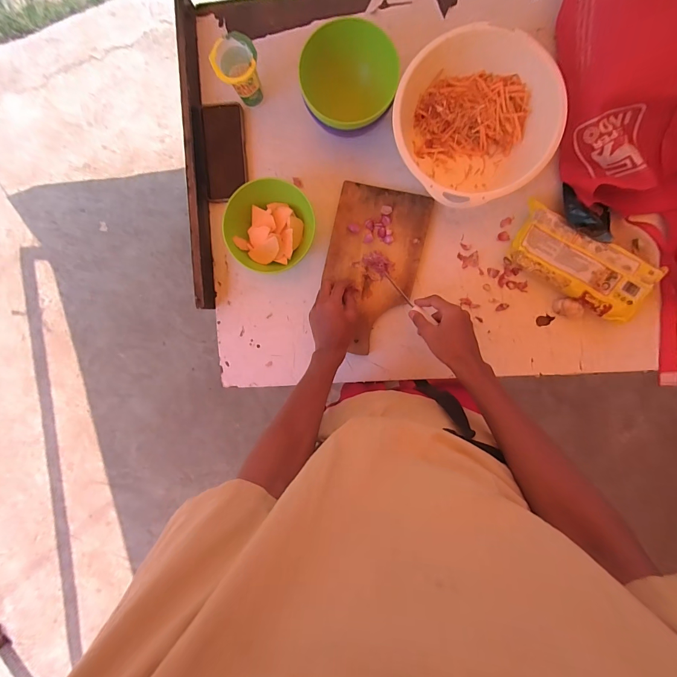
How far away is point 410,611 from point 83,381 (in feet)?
5.674

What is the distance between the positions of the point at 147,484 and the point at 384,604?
1.583 metres

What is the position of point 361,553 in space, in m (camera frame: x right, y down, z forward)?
(0.017, 0.159, 0.250)

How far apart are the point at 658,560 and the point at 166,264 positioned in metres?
2.242

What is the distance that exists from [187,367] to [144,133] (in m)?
0.981

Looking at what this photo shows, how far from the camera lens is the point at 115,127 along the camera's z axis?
1.417m

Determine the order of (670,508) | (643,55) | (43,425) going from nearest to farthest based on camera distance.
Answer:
(643,55)
(670,508)
(43,425)

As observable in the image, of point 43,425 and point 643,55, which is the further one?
point 43,425

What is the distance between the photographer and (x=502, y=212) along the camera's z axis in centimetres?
60.0

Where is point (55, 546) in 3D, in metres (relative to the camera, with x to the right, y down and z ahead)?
(-1.302, 0.955, 1.556)

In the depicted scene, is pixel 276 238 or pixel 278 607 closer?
pixel 278 607

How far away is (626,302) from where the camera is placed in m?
0.547

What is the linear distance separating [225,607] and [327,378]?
1.070 ft

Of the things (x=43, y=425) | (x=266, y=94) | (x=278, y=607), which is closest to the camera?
(x=278, y=607)

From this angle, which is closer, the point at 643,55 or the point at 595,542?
the point at 595,542

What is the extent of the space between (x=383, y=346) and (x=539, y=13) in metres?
0.621

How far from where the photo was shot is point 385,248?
602mm

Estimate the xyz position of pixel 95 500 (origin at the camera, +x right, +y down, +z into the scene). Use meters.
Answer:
(-1.093, 0.727, 1.519)

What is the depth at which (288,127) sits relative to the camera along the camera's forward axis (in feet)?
1.987

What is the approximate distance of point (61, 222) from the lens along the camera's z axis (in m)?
1.455

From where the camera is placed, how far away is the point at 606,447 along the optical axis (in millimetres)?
1353

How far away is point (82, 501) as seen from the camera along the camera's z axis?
151.6 centimetres

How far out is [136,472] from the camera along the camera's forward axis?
1.454 meters
